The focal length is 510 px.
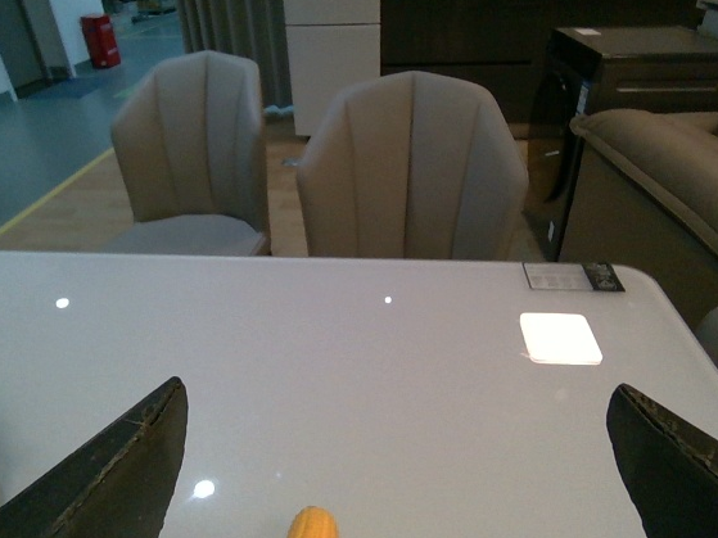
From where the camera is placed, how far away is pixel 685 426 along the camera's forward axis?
0.276 ft

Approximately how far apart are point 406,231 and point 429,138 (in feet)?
0.663

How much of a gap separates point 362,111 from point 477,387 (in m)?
0.643

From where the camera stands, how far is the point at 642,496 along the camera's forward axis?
0.289 ft

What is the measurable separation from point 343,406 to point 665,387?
0.374 m

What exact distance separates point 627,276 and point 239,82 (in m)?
1.002

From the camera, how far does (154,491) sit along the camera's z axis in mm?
84

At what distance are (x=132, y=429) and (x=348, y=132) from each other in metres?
1.001

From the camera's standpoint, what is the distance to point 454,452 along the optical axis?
0.506m

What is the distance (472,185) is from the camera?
1036 millimetres

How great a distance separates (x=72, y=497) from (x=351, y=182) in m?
1.017

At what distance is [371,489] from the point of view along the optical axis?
46.6cm

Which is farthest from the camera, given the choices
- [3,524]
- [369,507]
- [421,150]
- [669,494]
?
[421,150]

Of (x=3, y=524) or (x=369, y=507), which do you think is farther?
(x=369, y=507)

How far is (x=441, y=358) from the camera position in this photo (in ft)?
2.069

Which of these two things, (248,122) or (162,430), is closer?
(162,430)

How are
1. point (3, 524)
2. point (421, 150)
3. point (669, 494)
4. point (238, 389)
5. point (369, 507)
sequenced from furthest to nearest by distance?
point (421, 150) > point (238, 389) > point (369, 507) > point (669, 494) > point (3, 524)

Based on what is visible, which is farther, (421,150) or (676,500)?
(421,150)

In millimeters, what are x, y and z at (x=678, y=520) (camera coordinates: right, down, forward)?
(51, 40, 80)

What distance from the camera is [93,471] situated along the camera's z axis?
0.233 ft

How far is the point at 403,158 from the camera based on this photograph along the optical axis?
3.478 feet

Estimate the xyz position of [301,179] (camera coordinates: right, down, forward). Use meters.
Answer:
(-0.115, -0.179, 1.025)

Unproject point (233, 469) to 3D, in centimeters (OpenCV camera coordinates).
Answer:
(-12.2, 19.4, 48.5)
